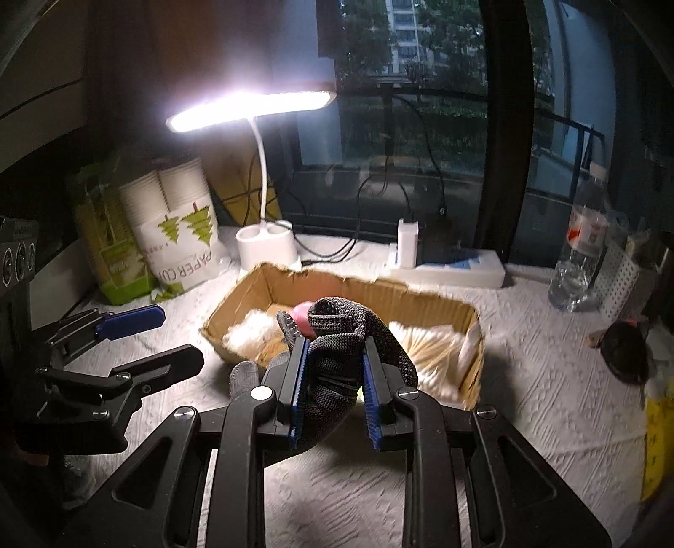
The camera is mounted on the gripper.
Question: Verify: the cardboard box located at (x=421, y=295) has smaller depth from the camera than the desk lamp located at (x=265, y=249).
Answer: Yes.

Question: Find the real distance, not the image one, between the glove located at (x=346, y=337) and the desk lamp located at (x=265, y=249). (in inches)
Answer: Roughly 12.2 in.

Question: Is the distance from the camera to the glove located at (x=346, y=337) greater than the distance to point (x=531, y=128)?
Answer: No.

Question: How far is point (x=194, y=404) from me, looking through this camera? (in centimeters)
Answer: Roughly 23.2 cm.

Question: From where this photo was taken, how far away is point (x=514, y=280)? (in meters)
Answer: Roughly 0.355 m.

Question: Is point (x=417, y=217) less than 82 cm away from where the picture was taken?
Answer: Yes.

